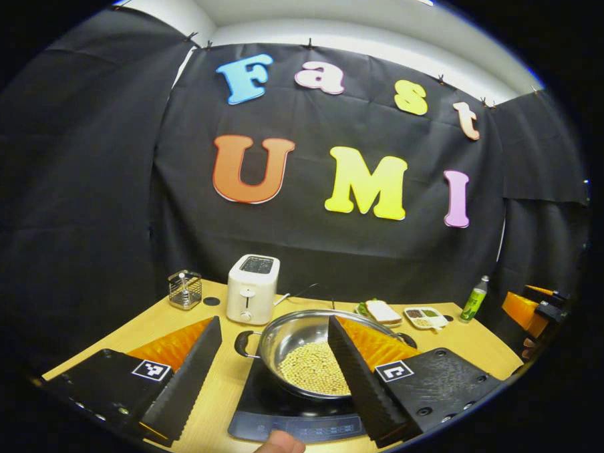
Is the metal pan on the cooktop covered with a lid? No, the pan is uncovered.
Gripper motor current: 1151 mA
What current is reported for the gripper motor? The reported gripper motor current is 1151 mA.
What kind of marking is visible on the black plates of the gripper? Each plate bears a square black-and-white coded marker.
Distance, the divided bean tray located at (424,315) to the spot located at (381,311) in mm? Use a full sentence. A straight line from the divided bean tray located at (424,315) to the spot located at (381,311) would be 185 mm long.
Relative to the camera, is the divided bean tray located at (424,315) farther off than the wooden table located at (148,325)? Return a boolean. True
what depth is point (174,284) at
(Unit: mm) Use a full sentence. Judging by eye, point (174,284) is 467 mm from the camera.
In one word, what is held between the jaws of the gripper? Nothing
